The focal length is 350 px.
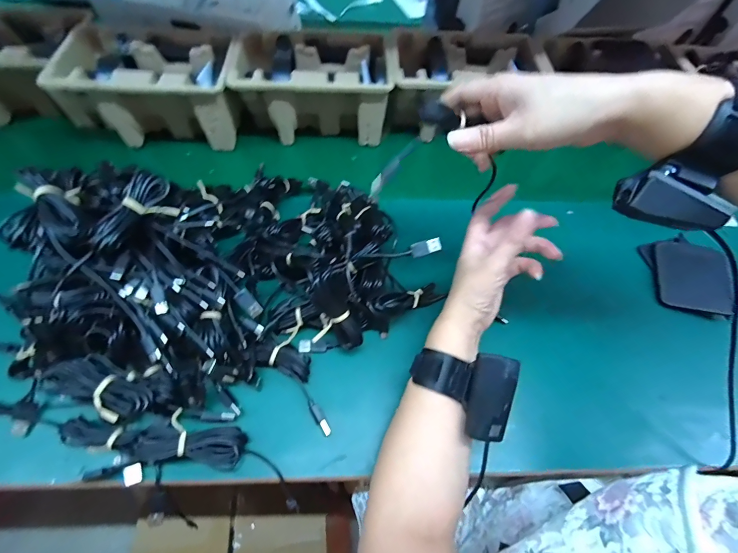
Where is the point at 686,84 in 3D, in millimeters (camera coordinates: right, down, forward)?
(201, -122, 222)

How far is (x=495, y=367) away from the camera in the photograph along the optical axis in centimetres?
29.0

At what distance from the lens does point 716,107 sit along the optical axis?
0.219 meters

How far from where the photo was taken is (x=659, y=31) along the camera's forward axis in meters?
0.676

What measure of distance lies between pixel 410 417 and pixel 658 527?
6.68 inches

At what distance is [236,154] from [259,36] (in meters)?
0.177

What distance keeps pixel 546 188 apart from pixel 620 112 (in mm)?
539

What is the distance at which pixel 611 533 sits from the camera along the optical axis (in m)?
0.219

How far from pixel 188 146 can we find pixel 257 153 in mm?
110

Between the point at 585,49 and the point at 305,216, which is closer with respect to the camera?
the point at 305,216

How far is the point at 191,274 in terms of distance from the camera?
329 mm

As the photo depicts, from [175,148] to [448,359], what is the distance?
1.720ft

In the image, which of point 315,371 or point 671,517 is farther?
point 315,371

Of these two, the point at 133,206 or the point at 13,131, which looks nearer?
the point at 133,206

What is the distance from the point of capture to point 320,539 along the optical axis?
731 millimetres

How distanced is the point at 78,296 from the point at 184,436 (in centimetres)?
17.3

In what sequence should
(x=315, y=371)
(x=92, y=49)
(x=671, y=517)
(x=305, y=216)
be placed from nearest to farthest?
(x=671, y=517) → (x=315, y=371) → (x=305, y=216) → (x=92, y=49)

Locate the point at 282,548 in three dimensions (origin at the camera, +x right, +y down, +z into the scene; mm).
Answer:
(-177, 555, 716)

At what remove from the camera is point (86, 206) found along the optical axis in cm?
32.3

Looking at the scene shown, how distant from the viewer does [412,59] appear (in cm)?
54.9

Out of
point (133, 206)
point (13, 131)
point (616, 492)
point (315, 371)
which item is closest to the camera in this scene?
point (616, 492)

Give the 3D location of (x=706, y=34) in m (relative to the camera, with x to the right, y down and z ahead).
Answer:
(0.608, -0.436, 0.632)

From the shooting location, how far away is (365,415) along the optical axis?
363mm
